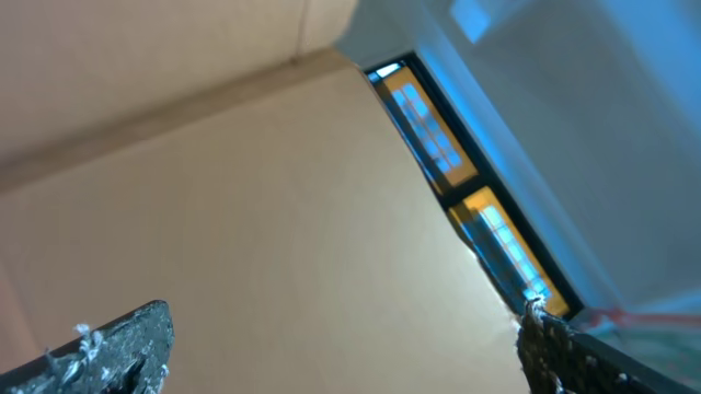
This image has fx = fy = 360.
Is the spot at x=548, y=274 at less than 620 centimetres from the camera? Yep
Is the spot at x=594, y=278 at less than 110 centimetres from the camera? Nope
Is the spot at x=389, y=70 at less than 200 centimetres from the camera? Nope
